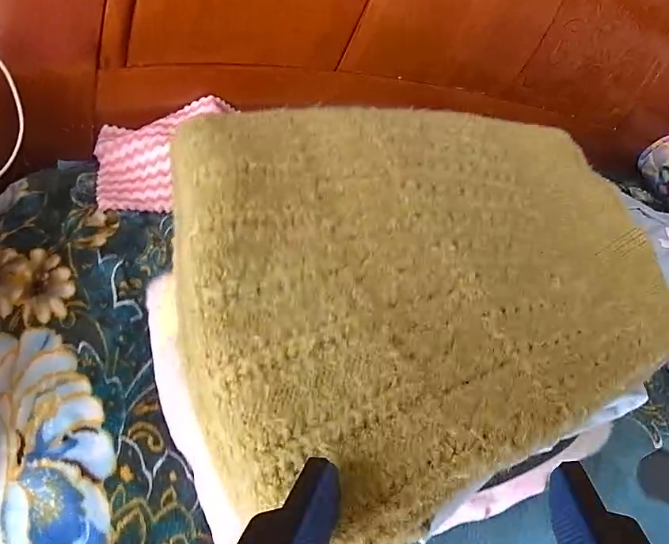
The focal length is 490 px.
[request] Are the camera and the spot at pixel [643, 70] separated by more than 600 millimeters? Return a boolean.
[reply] true
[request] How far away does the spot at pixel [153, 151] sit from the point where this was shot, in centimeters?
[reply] 49.2 centimeters
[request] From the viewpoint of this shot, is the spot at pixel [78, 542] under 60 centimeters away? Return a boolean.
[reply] true
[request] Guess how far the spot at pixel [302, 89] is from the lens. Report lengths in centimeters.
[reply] 57.8 centimeters
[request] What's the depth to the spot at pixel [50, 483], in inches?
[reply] 10.5 inches
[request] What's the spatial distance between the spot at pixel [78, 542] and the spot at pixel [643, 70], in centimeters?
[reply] 106.5 centimeters
